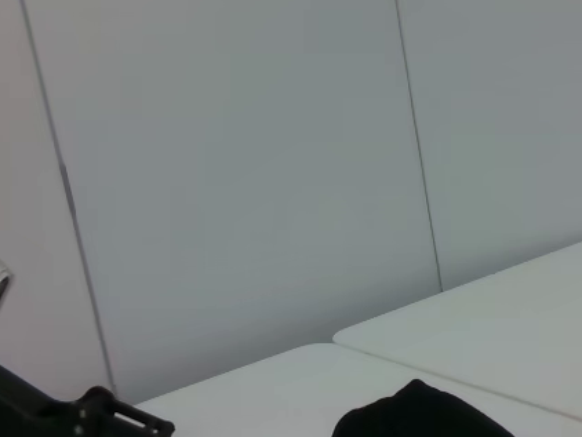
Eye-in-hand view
From the viewpoint of this photo, point (258, 47) is 86.0 cm away.
The segment joining point (430, 292) and point (323, 270) has a length of 15.0 cm.
The segment joining point (269, 197) and point (508, 24) has a length of 36.7 cm.
From the look of it, point (323, 270) is 91.9 cm from the camera.
Point (476, 184) and point (258, 47) are 31.9 cm apart.
